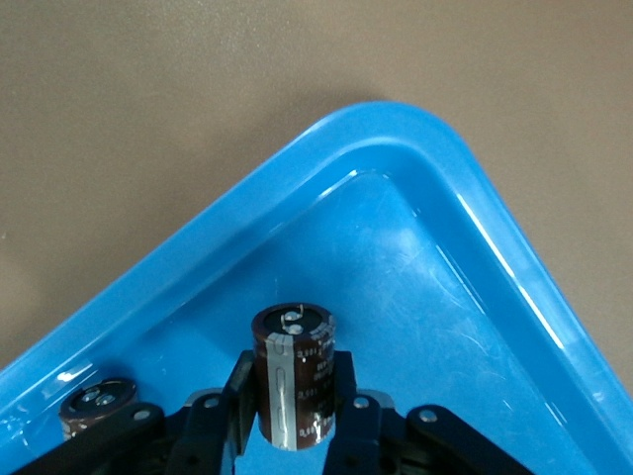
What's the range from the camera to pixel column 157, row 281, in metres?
0.136 m
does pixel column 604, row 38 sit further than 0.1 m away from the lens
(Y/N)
Y
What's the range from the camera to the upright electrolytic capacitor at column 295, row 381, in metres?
0.129 m
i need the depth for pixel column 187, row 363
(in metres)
0.175 m
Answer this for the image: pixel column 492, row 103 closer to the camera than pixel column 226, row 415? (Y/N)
N
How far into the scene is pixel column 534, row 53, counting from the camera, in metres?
0.147 m
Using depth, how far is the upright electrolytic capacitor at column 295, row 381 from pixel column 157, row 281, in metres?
0.060 m
